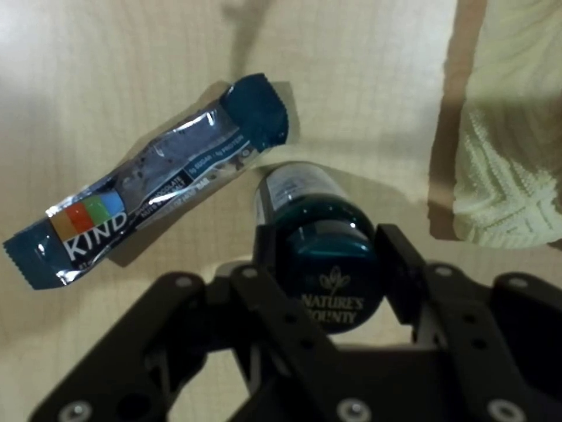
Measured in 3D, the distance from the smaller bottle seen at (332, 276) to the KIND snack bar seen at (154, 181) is 11.5 centimeters.
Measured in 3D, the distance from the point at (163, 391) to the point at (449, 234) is 22.3 centimeters.
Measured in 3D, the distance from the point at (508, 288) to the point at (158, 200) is 16.1 centimeters.
